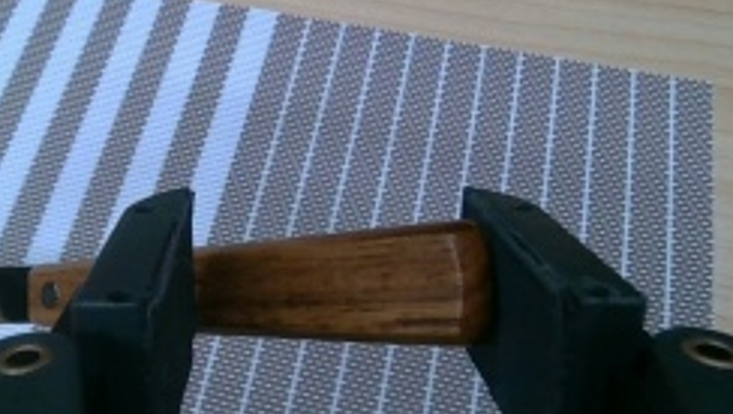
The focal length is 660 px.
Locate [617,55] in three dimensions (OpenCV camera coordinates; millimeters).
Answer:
(88, -54, 245)

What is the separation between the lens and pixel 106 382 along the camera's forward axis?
0.070m

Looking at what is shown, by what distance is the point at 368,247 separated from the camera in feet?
0.311

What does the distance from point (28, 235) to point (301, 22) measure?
123 mm

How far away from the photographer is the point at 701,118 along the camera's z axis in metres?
0.237

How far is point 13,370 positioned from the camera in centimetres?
6.2

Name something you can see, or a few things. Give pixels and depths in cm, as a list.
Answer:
- knife (328,283): 9.6 cm
- striped placemat (479,118): 23.1 cm

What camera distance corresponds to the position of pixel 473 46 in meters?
0.242

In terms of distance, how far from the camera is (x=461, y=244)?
93 mm

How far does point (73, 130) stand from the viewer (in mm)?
218

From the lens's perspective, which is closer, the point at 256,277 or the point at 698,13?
the point at 256,277

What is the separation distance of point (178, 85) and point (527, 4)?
0.433 ft

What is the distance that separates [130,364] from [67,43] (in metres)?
0.200

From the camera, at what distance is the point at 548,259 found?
83mm

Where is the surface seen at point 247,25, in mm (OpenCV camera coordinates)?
(-45, -68, 240)

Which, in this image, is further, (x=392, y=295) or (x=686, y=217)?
(x=686, y=217)

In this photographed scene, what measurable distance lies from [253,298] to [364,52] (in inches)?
6.10

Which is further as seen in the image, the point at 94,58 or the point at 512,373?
the point at 94,58
